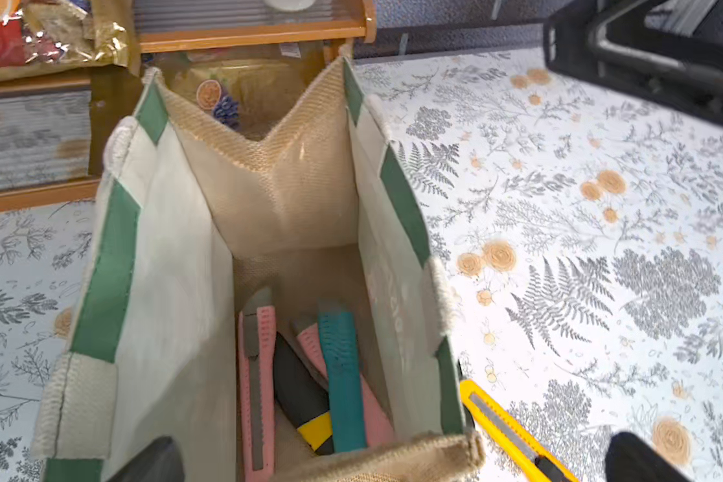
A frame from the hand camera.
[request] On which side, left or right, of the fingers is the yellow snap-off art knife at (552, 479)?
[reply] Right
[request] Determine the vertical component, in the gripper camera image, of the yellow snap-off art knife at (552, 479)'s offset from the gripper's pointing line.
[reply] 0.292 metres down
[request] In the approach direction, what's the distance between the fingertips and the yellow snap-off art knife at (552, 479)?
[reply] 0.182 metres
